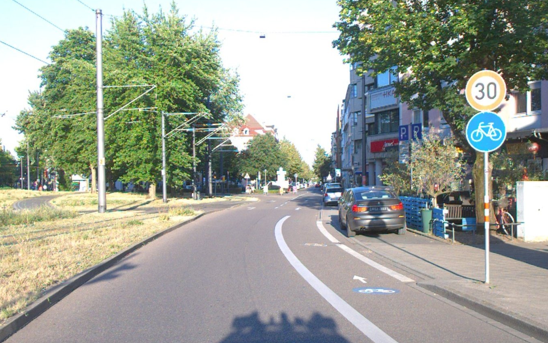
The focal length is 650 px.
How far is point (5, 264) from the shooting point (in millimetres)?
11728

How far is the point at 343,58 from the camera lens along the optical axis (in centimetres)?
2281

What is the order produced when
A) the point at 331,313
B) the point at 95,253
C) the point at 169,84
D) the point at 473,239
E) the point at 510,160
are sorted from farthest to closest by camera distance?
1. the point at 169,84
2. the point at 510,160
3. the point at 473,239
4. the point at 95,253
5. the point at 331,313

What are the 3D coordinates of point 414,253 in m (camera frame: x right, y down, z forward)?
(3.31, 1.84, 15.44)

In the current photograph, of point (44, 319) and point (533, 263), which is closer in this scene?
point (44, 319)

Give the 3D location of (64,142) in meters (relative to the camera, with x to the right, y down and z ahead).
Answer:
(-20.92, -2.73, 65.16)

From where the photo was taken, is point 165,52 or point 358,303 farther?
point 165,52

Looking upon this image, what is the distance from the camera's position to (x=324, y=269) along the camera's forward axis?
12734 millimetres

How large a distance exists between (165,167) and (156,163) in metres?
4.66

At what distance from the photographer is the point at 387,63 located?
21024 mm

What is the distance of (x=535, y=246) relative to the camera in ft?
52.8

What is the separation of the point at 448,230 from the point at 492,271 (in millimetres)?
9255

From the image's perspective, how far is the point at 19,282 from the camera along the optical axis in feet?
31.7

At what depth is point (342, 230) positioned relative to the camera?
23254 millimetres

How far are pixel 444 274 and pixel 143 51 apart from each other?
160 ft

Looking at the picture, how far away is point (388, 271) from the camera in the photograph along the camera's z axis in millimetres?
12398

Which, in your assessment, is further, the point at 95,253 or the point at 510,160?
the point at 510,160

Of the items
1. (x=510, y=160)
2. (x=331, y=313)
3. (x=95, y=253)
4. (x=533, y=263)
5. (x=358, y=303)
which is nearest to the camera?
(x=331, y=313)

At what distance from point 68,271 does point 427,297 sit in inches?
228

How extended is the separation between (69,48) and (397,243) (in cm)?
5398

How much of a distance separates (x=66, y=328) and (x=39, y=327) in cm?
32

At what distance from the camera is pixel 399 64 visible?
19.9 meters

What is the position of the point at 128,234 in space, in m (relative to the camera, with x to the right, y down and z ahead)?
(-4.32, 1.78, 19.36)
